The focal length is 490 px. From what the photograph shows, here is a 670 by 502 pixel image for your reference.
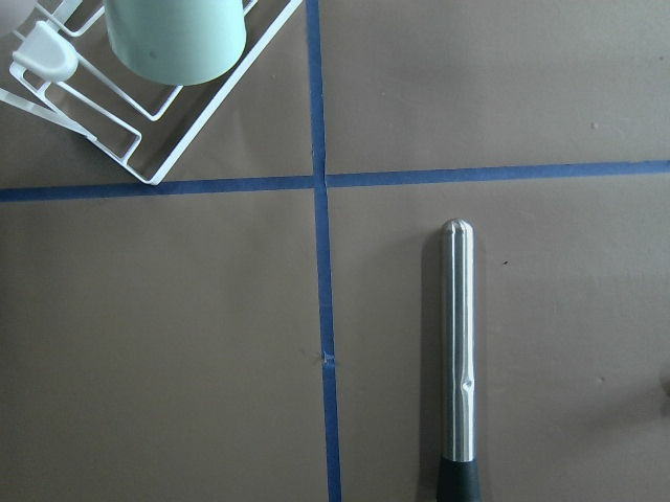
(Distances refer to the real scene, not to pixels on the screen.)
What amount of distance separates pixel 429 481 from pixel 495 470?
5.1cm

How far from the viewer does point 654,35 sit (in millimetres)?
359

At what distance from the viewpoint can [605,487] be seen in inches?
14.49

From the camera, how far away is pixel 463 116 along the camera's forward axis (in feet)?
1.18

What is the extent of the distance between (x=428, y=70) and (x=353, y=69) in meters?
0.06

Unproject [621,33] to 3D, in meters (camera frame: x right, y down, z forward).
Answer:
(0.212, -0.163, 0.359)

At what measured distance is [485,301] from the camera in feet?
1.19

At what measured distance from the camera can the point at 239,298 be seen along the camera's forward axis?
1.180ft

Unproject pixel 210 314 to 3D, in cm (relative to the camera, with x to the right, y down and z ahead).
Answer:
(-9.2, 4.5, 36.0)

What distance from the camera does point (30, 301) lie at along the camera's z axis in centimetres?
35.7

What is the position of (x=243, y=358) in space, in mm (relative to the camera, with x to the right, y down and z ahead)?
(-68, 77, 361)

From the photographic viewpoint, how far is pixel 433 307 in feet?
1.19

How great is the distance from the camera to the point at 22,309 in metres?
0.36

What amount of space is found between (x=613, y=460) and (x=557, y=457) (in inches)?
1.72

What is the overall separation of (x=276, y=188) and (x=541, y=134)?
0.656ft

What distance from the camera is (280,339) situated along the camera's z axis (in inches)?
14.21

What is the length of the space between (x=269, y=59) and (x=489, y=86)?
0.16 m

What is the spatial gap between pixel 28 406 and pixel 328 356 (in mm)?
224
